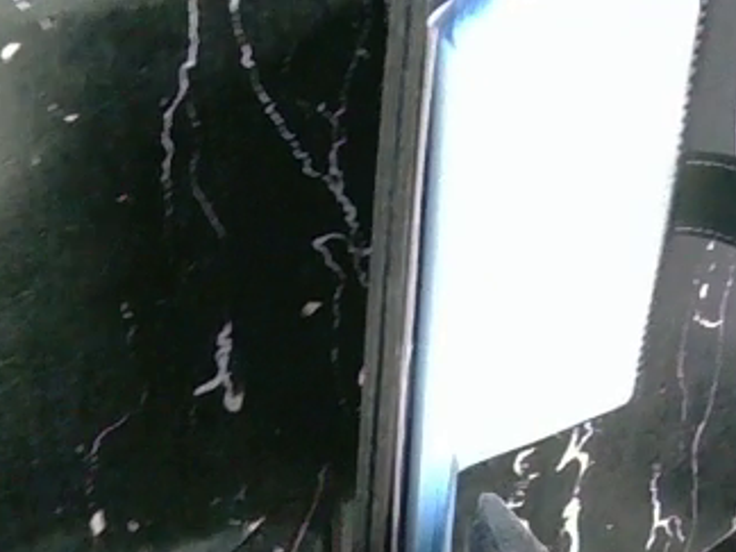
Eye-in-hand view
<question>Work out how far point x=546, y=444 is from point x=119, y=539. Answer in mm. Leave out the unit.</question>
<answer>113</answer>
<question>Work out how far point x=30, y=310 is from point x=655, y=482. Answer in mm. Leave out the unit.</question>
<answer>200</answer>
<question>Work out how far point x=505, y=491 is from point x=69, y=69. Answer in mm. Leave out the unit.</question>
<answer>142</answer>
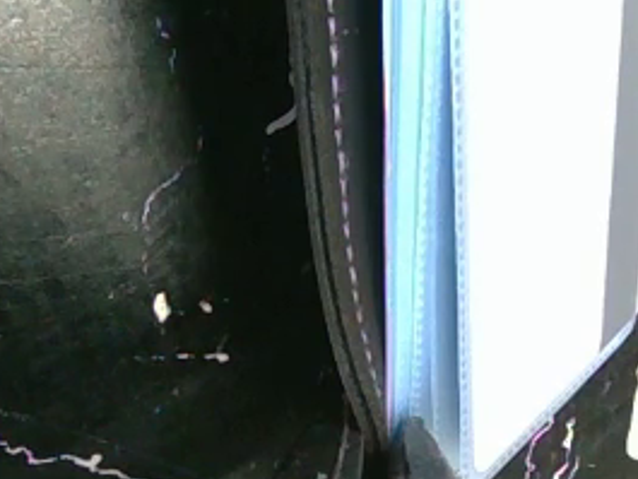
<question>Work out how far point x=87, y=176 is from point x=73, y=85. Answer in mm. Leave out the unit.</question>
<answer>11</answer>
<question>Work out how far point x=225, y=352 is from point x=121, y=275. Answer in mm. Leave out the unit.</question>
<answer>21</answer>
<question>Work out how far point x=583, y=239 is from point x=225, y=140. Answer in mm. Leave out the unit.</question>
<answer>54</answer>
